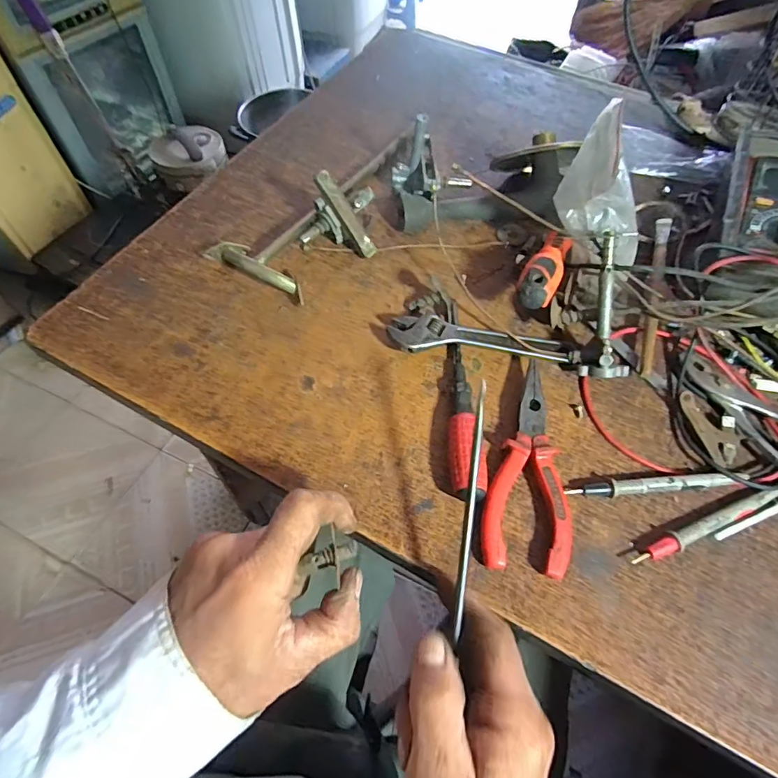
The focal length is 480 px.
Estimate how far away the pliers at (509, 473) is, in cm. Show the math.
Opposite edges: (530, 360), (562, 579)
Real size across the line of sight: about 14.8 cm
Size in pixels = sqrt((562 - 530)^2 + (579 - 360)^2) = 221 px
Distance = focal length * real size / size in pixels = 480 * 14.8 / 221 = 32.1 cm
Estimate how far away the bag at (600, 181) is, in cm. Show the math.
Opposite edges: (610, 100), (631, 266)
Real size across the line of sight: about 12.3 cm
Size in pixels = sqrt((631 - 610)^2 + (266 - 100)^2) = 167 px
Distance = focal length * real size / size in pixels = 480 * 12.3 / 167 = 35.4 cm
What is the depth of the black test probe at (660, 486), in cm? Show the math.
Opposite edges: (563, 491), (733, 480)
Real size across the line of sight: about 11.2 cm
Size in pixels = sqrt((733 - 563)^2 + (491 - 480)^2) = 170 px
Distance = focal length * real size / size in pixels = 480 * 11.2 / 170 = 31.6 cm
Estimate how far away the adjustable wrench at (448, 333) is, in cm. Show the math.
Opposite edges: (387, 334), (578, 350)
Real size across the line of sight: about 14.6 cm
Size in pixels = sqrt((578 - 387)^2 + (350 - 334)^2) = 192 px
Distance = focal length * real size / size in pixels = 480 * 14.6 / 192 = 36.5 cm
